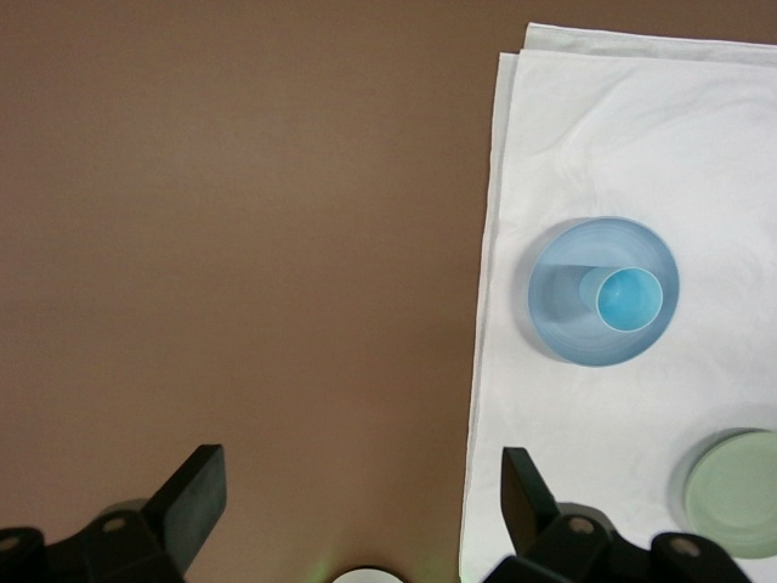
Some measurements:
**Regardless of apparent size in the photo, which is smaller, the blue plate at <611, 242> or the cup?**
the cup

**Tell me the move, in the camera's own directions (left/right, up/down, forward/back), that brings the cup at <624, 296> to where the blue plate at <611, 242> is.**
left: 0.00 m, up: 0.07 m and forward: 0.03 m

